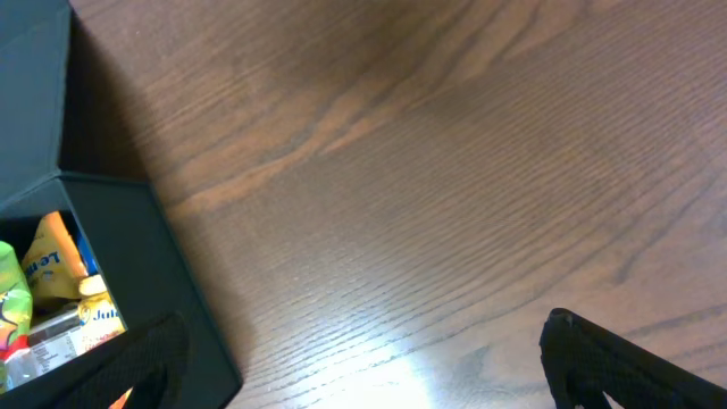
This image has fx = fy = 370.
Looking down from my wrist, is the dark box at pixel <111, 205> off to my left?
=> yes
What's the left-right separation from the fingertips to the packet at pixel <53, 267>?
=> left by 8.5in
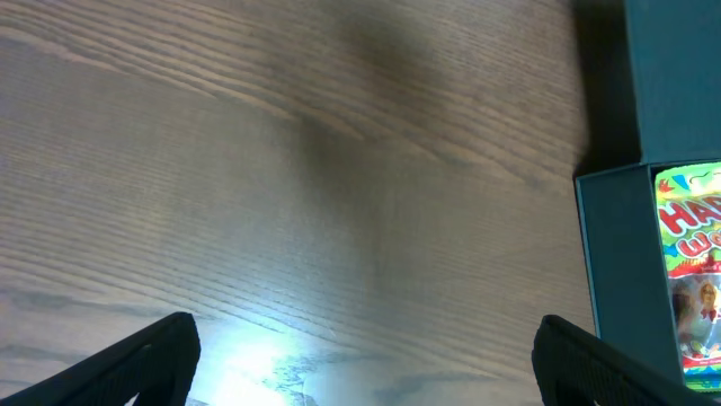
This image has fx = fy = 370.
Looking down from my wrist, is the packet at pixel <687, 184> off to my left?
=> no
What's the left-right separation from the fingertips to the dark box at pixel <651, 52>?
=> right by 9.2in
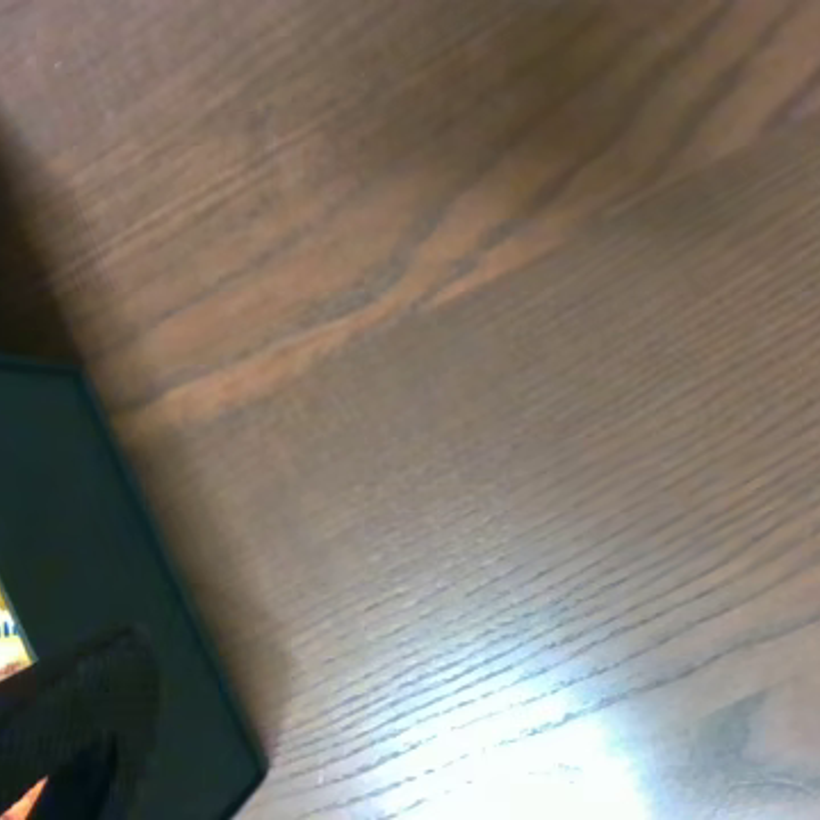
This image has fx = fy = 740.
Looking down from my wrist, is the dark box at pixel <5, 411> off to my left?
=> yes
